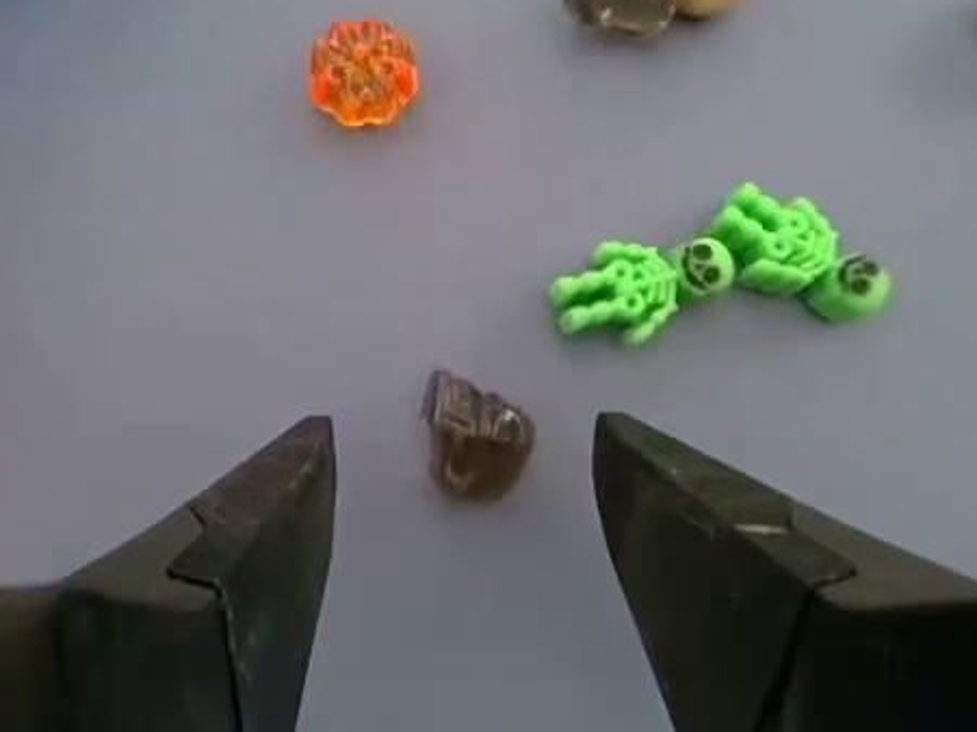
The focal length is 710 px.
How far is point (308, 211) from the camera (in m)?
0.146
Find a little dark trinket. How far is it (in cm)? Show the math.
Position in the image: (475, 434)
Edge pixels: (445, 492), (491, 393)
Apparent size = sqrt((491 - 445)^2 + (492 - 393)^2) = 109 px
True size ≈ 2.0 cm
Depth = focal length * true size / apparent size = 710 * 2.0 / 109 = 13.0 cm
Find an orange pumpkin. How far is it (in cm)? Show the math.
Position in the image: (360, 70)
Edge pixels: (308, 73), (417, 73)
Apparent size = 417 - 308 = 109 px
True size ≈ 2.2 cm
Depth = focal length * true size / apparent size = 710 * 2.2 / 109 = 14.3 cm
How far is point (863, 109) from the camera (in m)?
0.150
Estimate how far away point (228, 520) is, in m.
0.072
